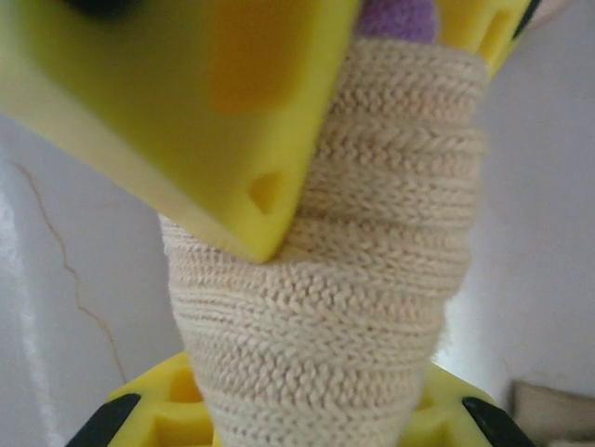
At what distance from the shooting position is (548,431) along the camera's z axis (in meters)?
0.145

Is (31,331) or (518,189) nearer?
(31,331)

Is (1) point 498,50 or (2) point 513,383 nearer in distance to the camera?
(1) point 498,50

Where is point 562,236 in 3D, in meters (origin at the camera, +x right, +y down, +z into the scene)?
(0.121, 0.006, 0.164)

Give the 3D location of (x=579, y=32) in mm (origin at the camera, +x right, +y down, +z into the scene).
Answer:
(136, -92, 174)

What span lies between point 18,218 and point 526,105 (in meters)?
0.203

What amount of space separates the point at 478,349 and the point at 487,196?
2.52 inches

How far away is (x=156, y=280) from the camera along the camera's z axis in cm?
12.0

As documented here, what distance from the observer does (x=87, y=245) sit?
0.378 ft

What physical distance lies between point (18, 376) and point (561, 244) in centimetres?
21.4

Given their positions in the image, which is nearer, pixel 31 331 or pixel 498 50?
pixel 498 50

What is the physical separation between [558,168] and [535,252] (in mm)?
42

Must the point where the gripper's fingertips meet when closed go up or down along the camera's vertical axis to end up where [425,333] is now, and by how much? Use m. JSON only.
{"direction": "up", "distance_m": 0.019}

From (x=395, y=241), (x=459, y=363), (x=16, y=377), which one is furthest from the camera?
(x=459, y=363)

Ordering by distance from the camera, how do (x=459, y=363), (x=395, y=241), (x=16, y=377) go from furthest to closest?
(x=459, y=363)
(x=16, y=377)
(x=395, y=241)

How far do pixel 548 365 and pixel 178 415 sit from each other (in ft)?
0.542

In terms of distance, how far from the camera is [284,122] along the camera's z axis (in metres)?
0.035

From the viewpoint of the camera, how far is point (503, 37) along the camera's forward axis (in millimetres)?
61

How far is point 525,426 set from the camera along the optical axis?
0.143 m

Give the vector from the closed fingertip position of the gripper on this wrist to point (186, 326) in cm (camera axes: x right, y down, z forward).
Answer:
(-1.7, -1.9, -4.2)

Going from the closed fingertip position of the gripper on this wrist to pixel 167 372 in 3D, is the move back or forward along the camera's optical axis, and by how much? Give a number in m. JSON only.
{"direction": "back", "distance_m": 0.024}

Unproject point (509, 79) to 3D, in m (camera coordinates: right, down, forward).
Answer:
(0.096, -0.064, 0.162)

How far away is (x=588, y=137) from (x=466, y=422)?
0.176m

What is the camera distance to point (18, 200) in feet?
0.365

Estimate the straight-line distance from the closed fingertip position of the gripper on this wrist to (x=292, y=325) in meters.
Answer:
0.054

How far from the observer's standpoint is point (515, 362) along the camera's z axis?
15.3cm

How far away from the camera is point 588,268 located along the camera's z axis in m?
0.166
